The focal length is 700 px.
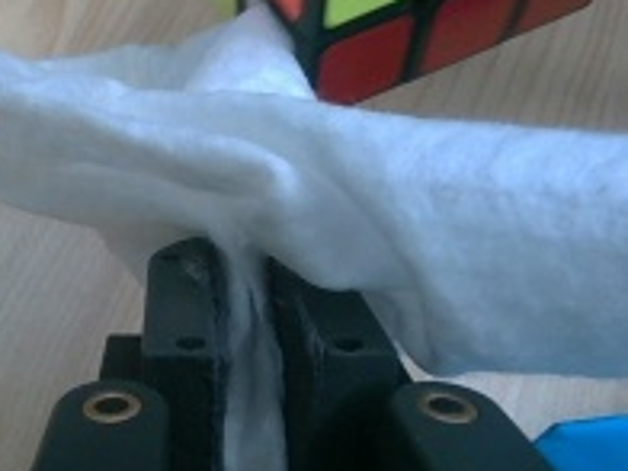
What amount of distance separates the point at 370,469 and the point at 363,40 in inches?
2.86

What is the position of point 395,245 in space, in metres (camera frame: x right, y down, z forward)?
(0.010, 0.001, 0.092)

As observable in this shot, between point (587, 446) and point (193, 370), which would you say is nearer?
point (193, 370)

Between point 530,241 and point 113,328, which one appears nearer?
point 530,241

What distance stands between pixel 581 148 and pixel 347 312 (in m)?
0.033

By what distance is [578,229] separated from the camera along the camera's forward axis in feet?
0.288

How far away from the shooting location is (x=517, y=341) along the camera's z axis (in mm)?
95

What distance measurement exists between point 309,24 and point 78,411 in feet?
0.234

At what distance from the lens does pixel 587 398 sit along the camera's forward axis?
19.2cm

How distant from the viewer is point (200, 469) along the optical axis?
0.252 feet

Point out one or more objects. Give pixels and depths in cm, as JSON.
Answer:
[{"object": "folded white wipe", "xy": [491, 248], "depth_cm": 9.0}]

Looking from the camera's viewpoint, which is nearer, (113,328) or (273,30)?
(273,30)

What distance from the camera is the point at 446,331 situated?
0.095 metres

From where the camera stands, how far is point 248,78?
10.3cm

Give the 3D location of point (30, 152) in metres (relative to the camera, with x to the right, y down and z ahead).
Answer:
(-0.041, -0.012, 0.095)

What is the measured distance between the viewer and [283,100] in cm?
9.2

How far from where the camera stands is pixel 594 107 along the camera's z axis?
0.819 ft
